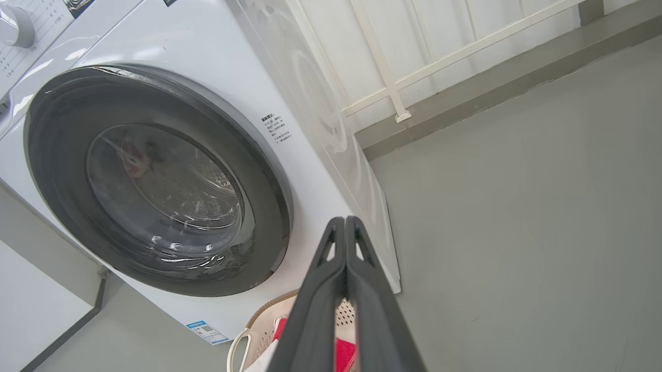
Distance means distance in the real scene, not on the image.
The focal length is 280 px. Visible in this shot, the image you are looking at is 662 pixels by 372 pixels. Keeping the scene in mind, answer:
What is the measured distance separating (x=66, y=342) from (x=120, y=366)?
0.87 metres

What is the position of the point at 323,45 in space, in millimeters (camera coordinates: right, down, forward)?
(-41, -664, 1333)

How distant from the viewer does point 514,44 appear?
1.31 m

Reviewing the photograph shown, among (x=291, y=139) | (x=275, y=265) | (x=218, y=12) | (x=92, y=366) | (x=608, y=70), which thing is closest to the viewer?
(x=218, y=12)

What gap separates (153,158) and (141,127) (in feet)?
0.23

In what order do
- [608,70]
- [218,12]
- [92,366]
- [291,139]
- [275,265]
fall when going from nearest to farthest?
[218,12], [291,139], [275,265], [608,70], [92,366]

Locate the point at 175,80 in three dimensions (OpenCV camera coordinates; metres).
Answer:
(-0.220, -0.149, 0.392)

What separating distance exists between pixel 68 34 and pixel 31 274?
70.05 inches

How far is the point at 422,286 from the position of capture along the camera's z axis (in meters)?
0.65

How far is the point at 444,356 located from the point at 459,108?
1033 mm

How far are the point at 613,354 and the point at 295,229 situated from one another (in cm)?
57.1

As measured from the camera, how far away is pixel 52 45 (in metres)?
0.42

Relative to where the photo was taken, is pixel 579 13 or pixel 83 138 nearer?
pixel 83 138

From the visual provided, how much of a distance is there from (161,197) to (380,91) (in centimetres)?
106.0

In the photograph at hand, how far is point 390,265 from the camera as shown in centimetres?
62.5

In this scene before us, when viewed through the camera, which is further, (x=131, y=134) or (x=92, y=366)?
(x=92, y=366)

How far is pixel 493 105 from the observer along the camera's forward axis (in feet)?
3.89

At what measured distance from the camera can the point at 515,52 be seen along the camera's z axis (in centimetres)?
132.1

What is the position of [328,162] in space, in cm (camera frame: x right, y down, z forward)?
(-0.6, -4.4, 51.6)

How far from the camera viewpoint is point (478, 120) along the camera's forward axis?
1165 millimetres

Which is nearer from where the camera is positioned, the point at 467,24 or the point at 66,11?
the point at 66,11

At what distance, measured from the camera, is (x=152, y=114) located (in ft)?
1.40

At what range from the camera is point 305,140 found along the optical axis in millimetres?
459
